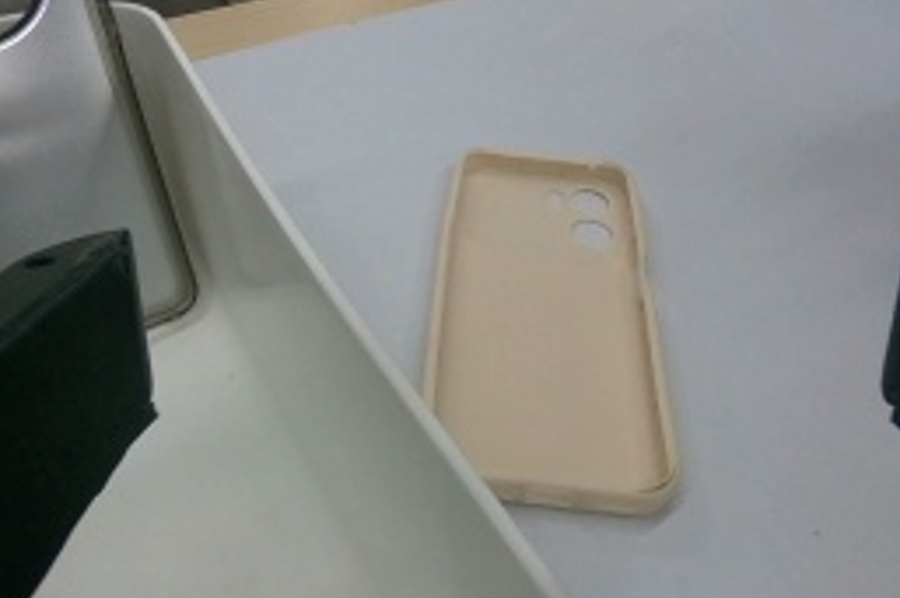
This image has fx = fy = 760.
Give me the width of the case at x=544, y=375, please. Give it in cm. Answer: Best guess: 8.3 cm.
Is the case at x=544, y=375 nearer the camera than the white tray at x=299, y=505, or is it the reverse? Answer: The white tray.
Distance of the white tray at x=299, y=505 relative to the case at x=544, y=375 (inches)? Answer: Roughly 3.7 in.
